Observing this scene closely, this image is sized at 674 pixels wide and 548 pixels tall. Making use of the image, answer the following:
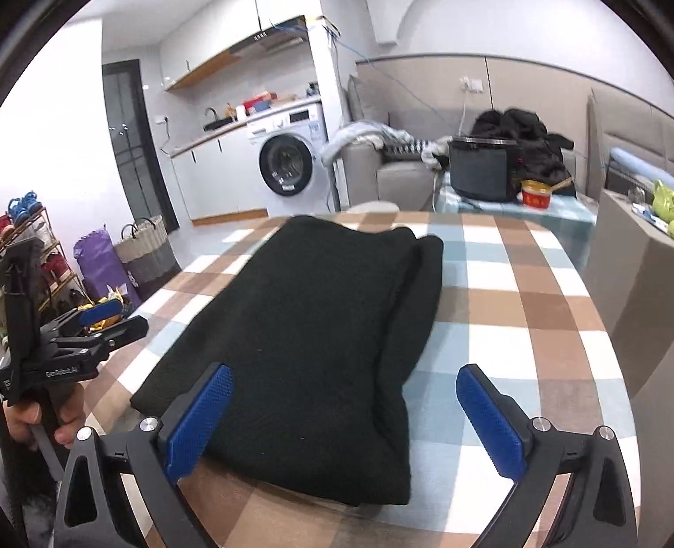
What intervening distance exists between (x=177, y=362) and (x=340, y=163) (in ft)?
5.431

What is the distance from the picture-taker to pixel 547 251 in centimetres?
34.3

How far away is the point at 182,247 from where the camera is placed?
2.287 meters

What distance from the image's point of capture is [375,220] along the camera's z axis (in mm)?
541

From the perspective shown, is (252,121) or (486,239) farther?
(252,121)

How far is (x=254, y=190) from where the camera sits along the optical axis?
2274 millimetres

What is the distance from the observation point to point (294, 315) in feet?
0.935

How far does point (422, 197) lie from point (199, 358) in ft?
5.091

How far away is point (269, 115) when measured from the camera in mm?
1789

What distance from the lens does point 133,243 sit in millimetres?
1261

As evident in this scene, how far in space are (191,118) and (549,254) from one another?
3.472m

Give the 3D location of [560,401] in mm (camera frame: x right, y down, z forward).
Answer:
(188, 103, 148)

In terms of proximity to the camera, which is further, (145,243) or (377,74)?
(377,74)

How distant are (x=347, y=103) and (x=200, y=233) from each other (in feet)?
6.059

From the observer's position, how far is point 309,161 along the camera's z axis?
1.823 m

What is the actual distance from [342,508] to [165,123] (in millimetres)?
3356

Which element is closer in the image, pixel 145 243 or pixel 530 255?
pixel 530 255

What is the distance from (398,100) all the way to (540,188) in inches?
66.78

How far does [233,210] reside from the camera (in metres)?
2.486

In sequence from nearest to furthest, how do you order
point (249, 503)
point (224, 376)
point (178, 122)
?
point (224, 376)
point (249, 503)
point (178, 122)

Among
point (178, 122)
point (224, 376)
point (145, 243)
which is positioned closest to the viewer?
point (224, 376)

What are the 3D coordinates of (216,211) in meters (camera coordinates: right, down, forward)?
(-1.254, -0.669, 2.575)

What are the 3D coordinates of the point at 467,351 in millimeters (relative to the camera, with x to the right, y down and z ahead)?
(123, 72, 227)
